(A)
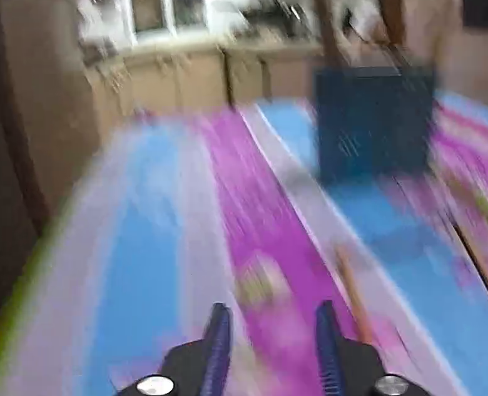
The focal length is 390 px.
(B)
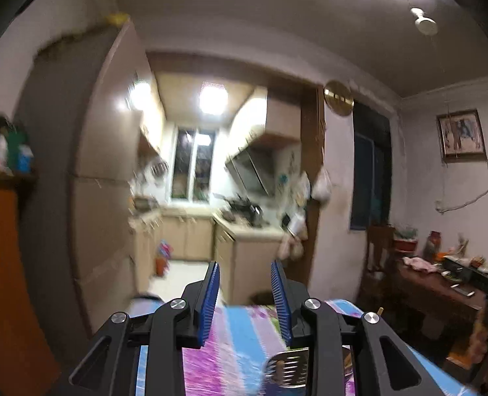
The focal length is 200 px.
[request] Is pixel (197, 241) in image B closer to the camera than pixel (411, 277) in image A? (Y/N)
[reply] N
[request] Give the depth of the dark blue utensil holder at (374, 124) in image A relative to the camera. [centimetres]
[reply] approximately 38.4 cm
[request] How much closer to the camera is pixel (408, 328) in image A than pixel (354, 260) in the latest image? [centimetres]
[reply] 139.2 cm
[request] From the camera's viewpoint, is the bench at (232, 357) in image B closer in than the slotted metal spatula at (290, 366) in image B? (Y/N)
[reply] N
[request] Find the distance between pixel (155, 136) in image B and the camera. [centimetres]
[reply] approximately 249.6 cm
